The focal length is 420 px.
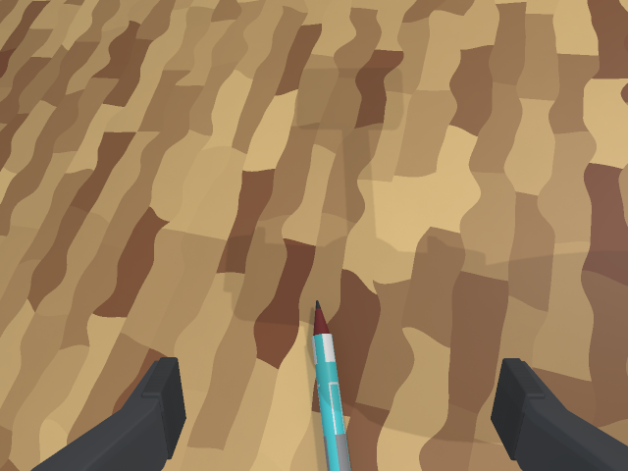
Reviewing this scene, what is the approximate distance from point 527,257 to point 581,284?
3.2 cm

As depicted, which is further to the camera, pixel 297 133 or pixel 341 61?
pixel 341 61

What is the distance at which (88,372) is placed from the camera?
0.278 meters

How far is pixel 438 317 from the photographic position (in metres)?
0.251

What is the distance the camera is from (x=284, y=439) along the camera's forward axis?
0.785 feet

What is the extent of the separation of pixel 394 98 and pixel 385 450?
243 mm

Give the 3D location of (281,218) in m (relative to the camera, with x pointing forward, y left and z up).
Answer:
(0.299, 0.023, 0.012)

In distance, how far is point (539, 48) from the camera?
31.7cm

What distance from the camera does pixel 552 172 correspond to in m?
0.275

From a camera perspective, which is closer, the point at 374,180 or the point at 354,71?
the point at 374,180

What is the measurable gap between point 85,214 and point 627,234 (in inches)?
14.85

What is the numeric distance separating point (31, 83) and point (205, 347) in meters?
0.336

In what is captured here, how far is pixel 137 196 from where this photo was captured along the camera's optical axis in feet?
1.086

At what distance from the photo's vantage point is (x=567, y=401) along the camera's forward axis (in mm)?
221

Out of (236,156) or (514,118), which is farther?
(236,156)

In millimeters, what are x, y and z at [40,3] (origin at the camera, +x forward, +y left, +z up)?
(469, 305, 259)

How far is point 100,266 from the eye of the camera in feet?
1.020
